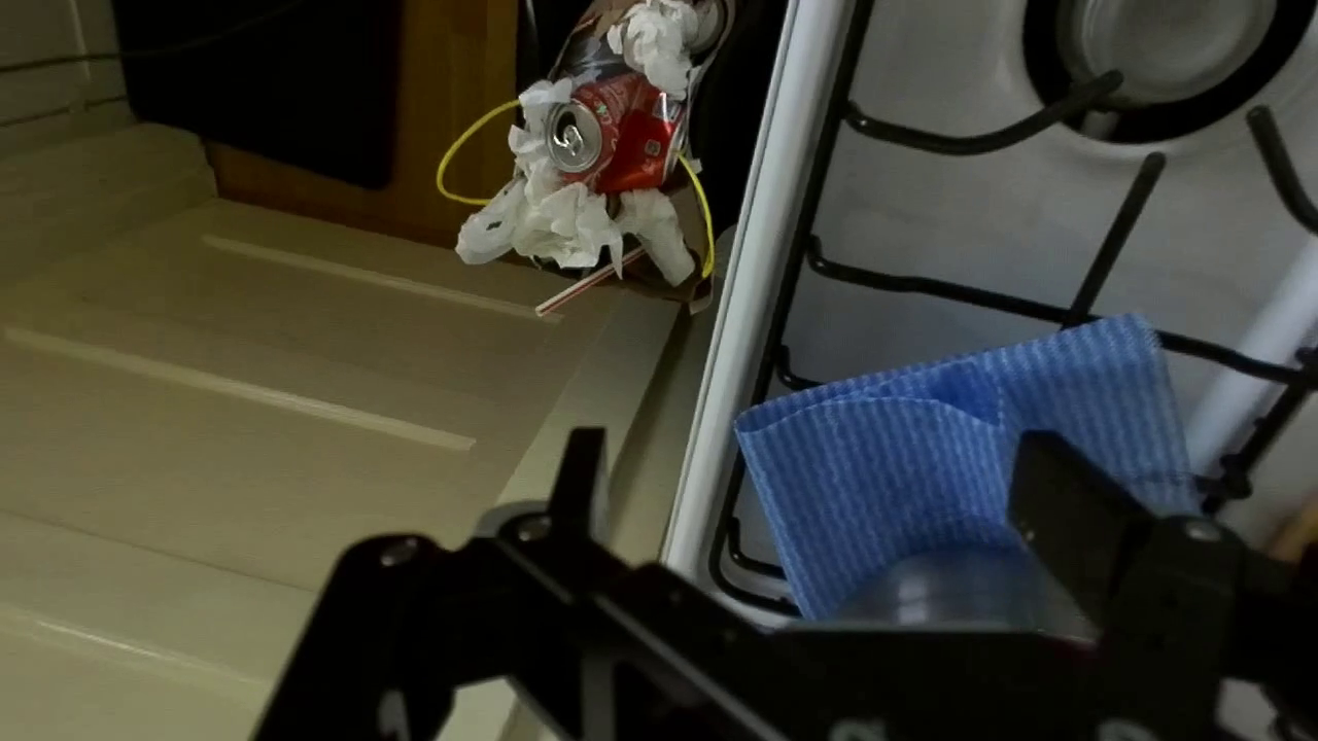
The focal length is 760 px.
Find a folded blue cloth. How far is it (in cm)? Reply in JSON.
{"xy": [876, 473], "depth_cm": 34.4}
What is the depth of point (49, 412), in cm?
92.4
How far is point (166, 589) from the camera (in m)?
0.735
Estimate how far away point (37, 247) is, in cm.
119.7
